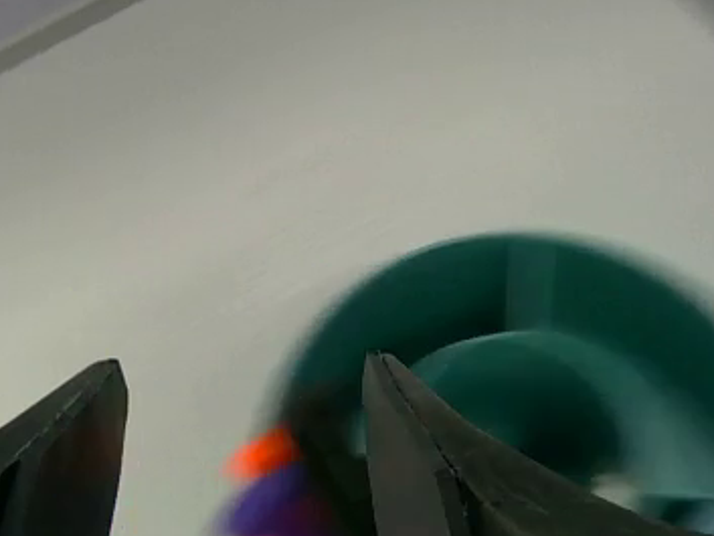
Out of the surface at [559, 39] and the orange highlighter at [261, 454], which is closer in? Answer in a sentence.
The orange highlighter at [261, 454] sits closer.

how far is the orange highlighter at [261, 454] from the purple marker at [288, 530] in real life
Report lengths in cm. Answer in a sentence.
That's roughly 2.4 cm.

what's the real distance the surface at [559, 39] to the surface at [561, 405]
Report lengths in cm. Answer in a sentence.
It comes to 23.9 cm.

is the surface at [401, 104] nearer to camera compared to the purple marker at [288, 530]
No.

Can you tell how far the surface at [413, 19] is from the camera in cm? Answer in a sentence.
I'd estimate 42.2 cm.

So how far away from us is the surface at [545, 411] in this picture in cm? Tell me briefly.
Roughly 21.9 cm.

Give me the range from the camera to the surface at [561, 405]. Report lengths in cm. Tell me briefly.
About 21.7 cm from the camera.

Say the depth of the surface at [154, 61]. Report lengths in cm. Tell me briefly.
Close to 43.9 cm.

